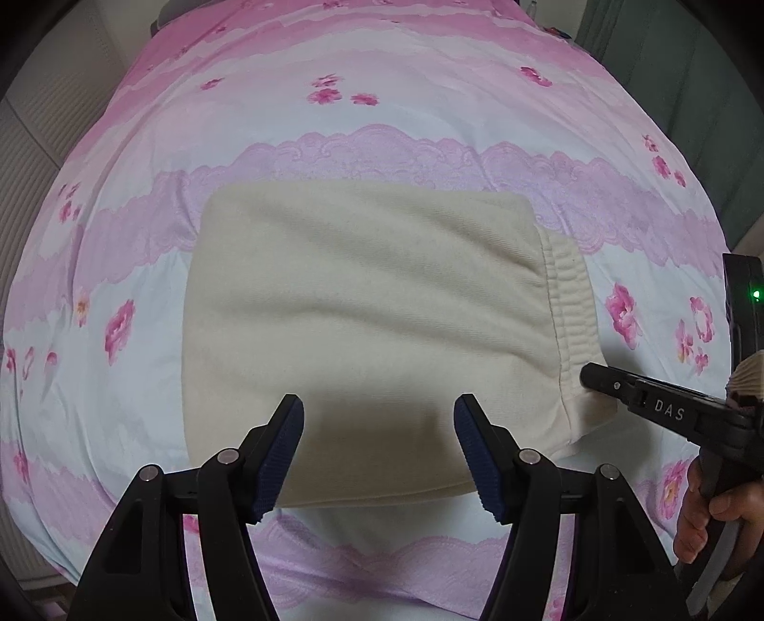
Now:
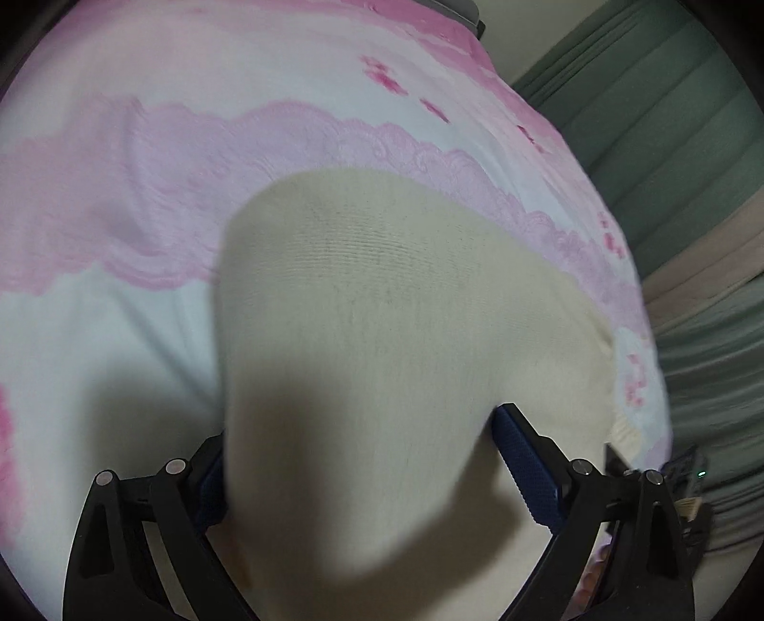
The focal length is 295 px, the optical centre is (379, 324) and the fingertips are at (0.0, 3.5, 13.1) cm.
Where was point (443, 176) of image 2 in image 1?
[345, 152]
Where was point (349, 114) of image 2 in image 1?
[282, 139]
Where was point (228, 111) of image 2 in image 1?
[227, 161]
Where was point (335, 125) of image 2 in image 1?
[273, 151]
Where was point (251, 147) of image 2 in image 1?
[232, 179]
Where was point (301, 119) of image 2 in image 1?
[256, 155]
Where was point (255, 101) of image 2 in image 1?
[237, 151]
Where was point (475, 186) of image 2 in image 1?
[382, 147]
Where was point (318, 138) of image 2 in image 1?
[264, 162]
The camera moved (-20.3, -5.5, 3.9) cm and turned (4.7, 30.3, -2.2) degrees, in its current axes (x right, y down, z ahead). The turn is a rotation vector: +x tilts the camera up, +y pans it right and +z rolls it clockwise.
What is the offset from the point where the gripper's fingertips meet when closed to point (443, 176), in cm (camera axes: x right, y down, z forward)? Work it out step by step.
Same point in image 1: (345, 152)
Lens distortion: large, but it has little effect on this depth
With the camera's turn undone = (345, 152) rotated by (-4.7, -30.3, 2.2) degrees = (173, 145)
Parallax in x = 173 − 443 = -270 px
Pixels from centre = 173 − 379 = -206 px
Depth = (focal length × move right − pixels from centre × move ahead) ÷ parallax = (295 × (-20.3) − (-206) × 3.9) ÷ (-270) = (-5988.5 − (-803.4)) ÷ (-270) = -5185.1 ÷ (-270) = 19.2 cm
Right of the camera ≈ 4.7 cm
Down from the camera ≈ -10.7 cm
Offset = (right, down, depth) − fingertips = (4.7, -10.7, 19.2) − (0.0, 3.5, 13.1) = (4.7, -14.2, 6.1) cm
Between the fingers? no
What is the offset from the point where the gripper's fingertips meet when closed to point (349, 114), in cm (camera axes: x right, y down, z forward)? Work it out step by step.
Same point in image 1: (282, 139)
Lens distortion: too large to triangulate
Depth ≈ 15.7 cm
Right of the camera ≈ -2.0 cm
Down from the camera ≈ -13.8 cm
Offset = (right, down, depth) − fingertips = (-2.0, -13.8, 15.7) − (0.0, 3.5, 13.1) = (-2.0, -17.3, 2.6) cm
Between the fingers? no
